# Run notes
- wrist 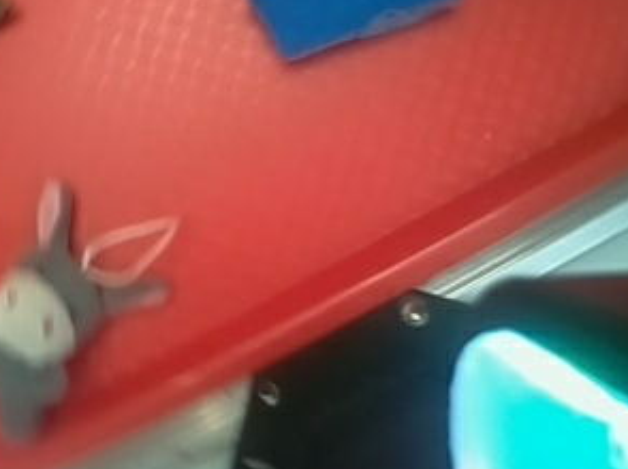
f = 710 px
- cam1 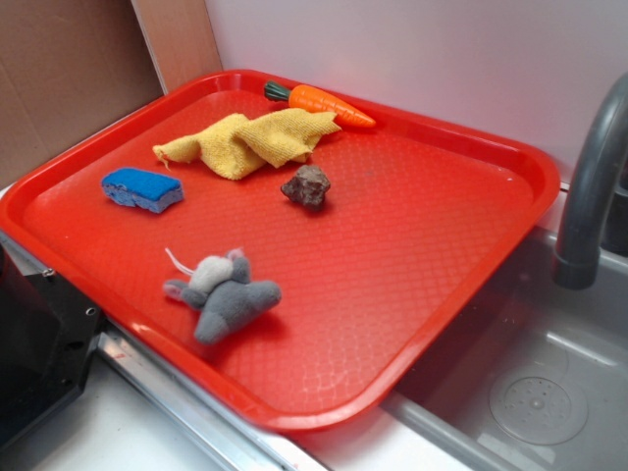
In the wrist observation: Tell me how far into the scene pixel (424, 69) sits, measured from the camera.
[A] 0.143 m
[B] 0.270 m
[B] 0.270 m
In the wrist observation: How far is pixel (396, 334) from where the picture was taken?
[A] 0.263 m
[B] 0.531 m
[A] 0.263 m
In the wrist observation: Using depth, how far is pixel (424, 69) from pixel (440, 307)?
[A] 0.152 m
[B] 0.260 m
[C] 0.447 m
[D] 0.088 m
[D] 0.088 m
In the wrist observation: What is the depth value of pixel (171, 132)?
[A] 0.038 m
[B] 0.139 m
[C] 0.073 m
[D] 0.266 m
[D] 0.266 m
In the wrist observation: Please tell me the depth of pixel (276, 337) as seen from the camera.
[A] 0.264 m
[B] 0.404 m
[A] 0.264 m
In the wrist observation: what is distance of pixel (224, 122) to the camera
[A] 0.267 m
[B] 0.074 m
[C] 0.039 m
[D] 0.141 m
[A] 0.267 m
